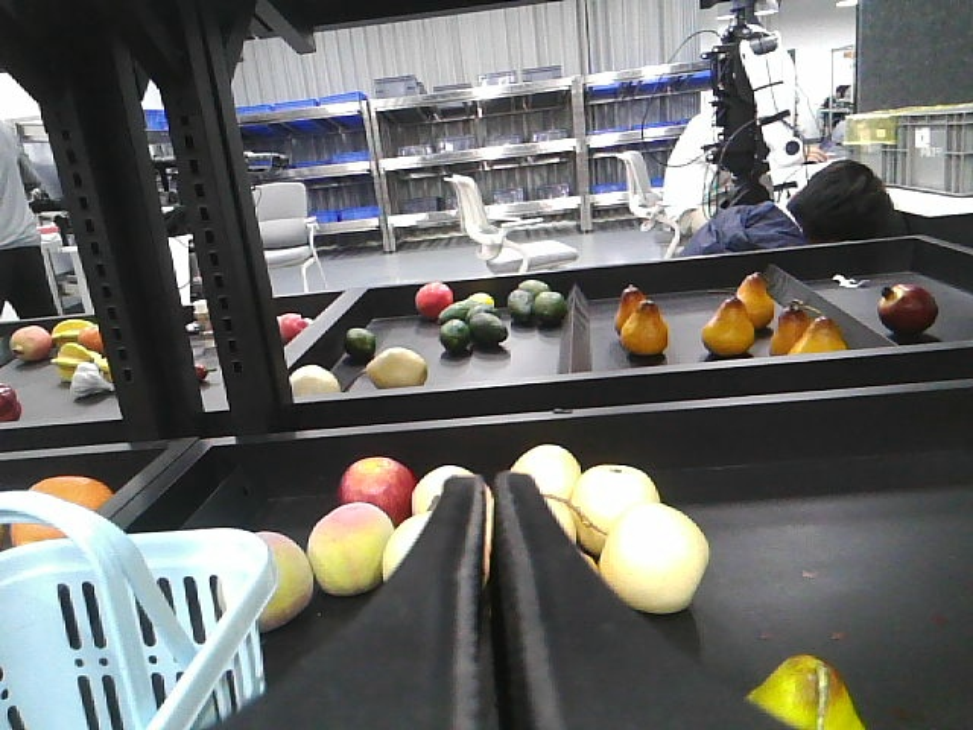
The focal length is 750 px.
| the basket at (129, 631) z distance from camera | 322mm |
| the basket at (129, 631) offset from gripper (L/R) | 148mm to the left |
